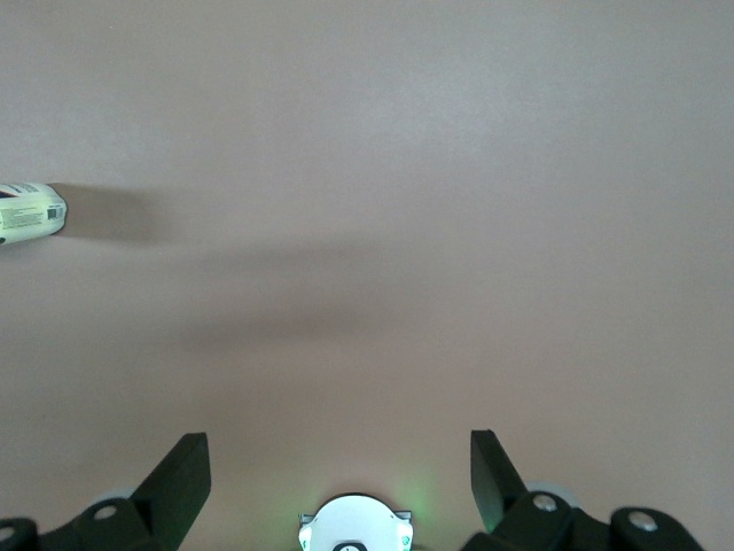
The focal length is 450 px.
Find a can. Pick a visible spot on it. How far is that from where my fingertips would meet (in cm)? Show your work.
Where the fingertips would meet: at (340, 439), depth ~ 16.4 cm
Can: at (31, 209), depth ~ 54.9 cm
Forward = object depth - fingertip depth = 54.9 - 16.4 = 38.5 cm
Right of the fingertips ~ -41.2 cm
Down from the fingertips ~ -14.4 cm
Total distance = sqrt(forward**2 + right**2 + down**2) = sqrt(38.5**2 + (-41.2)**2 + (-14.4)**2) = 58.2 cm
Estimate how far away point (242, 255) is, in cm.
63.1
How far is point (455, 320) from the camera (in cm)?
65.0
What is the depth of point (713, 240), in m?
0.614
